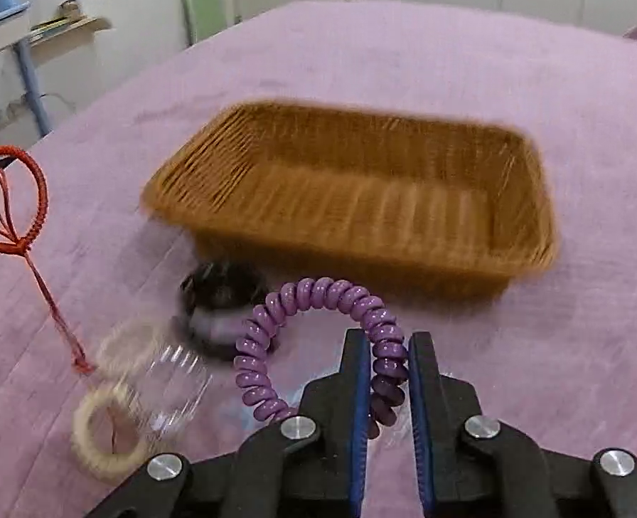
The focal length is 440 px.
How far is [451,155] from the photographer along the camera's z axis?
0.365 m

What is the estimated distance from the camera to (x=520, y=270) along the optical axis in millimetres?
223

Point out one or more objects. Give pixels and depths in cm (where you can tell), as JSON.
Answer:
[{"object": "cream bracelet", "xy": [109, 438]}, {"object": "purple spiral bracelet", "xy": [312, 335]}, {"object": "brown wicker basket", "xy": [362, 193], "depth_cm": 37.5}, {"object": "dark bracelet", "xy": [220, 307]}, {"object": "clear bracelet", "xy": [156, 385]}]

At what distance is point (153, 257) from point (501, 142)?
0.308m

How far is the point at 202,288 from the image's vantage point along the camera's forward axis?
27.9cm

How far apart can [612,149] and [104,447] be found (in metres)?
0.599

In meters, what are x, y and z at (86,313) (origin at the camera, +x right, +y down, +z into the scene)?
(-0.178, 0.043, 0.298)

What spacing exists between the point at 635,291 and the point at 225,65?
0.717m

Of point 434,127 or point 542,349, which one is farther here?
point 434,127

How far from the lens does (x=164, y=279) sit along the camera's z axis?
1.056 feet

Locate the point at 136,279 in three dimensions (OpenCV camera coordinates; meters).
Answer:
(-0.144, 0.017, 0.323)

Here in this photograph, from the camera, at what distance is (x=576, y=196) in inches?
14.71

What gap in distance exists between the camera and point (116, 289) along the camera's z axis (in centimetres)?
31.6

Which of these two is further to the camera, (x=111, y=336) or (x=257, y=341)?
(x=111, y=336)

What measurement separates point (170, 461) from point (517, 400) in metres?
0.215

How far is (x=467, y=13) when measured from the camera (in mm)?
1129

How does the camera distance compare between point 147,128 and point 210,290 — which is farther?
point 147,128

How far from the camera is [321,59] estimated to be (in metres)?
0.720
